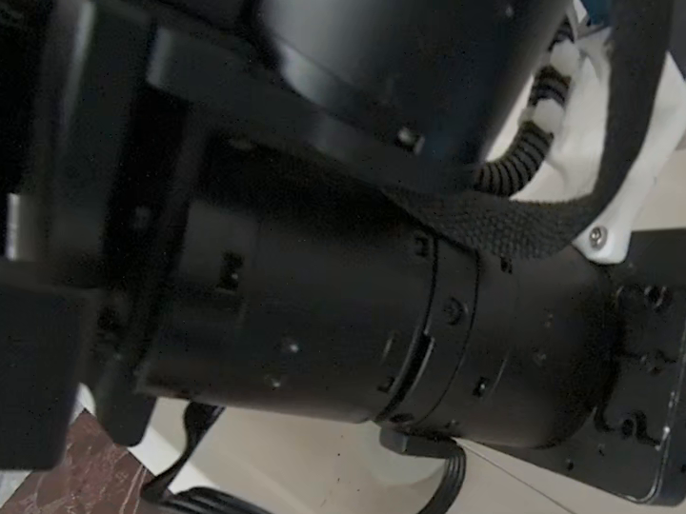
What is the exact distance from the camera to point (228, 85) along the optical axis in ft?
0.327

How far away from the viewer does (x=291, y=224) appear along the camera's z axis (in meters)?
0.123

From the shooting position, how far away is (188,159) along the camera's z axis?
110 millimetres

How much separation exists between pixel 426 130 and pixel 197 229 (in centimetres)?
4.0

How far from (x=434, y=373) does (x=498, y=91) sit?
58 millimetres

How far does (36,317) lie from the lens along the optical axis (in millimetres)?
98

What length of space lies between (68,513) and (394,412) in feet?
1.727

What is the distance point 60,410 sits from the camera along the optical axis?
4.13 inches

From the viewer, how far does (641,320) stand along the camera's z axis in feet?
0.502

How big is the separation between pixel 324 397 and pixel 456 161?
5.2cm

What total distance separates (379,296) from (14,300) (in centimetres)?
5.7

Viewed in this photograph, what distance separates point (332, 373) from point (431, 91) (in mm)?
55

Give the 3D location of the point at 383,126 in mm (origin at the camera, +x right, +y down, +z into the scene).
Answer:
(7, -18, 102)

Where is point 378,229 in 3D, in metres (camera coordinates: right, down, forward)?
(0.008, -0.004, 0.132)

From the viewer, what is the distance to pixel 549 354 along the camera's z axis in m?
0.148

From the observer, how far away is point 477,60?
0.328 feet

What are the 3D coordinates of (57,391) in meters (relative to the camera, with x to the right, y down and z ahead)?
(-0.038, 0.019, 0.103)

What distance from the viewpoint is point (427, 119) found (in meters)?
0.102
